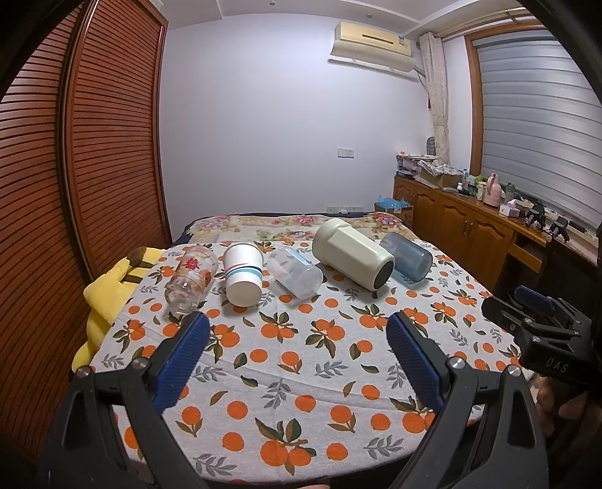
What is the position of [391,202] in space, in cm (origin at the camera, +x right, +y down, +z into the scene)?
(87.3, -45.2, 204.5)

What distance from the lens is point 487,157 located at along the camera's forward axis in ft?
4.64

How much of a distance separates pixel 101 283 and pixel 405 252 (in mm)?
692

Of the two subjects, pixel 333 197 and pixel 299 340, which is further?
pixel 333 197

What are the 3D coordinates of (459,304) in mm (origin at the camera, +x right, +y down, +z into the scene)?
(280, 96, 324)

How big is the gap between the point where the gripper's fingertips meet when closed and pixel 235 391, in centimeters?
14.4

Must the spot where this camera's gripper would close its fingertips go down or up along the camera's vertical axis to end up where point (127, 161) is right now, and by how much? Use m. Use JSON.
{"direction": "up", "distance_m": 0.421}

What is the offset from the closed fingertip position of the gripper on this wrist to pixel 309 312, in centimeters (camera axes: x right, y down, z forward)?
(1.5, 5.4, 19.1)

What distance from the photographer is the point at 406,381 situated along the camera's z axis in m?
0.21

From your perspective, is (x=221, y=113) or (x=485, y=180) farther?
(x=221, y=113)

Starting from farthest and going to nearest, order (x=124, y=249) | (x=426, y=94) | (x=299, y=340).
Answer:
1. (x=426, y=94)
2. (x=124, y=249)
3. (x=299, y=340)

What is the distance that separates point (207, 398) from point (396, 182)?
253.8cm

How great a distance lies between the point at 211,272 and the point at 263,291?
0.289 feet

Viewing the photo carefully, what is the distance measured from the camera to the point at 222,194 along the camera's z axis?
214.6 cm

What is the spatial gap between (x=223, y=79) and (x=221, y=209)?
131.7 cm

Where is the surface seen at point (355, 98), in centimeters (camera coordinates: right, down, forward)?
(56.2, -150.3, 189.1)

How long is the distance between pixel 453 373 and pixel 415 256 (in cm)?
35.1

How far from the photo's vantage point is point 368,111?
6.448 ft

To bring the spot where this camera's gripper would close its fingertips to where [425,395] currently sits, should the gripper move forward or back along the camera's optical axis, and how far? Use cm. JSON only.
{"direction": "back", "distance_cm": 6.5}

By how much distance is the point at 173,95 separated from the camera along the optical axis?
1.62 m

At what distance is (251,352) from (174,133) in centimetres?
230.0

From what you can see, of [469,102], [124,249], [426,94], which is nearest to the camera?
[124,249]

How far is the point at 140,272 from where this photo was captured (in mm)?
543

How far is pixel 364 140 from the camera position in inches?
82.42

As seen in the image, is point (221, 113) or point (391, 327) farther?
point (221, 113)

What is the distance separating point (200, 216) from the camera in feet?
7.23

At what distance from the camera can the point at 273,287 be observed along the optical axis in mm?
372
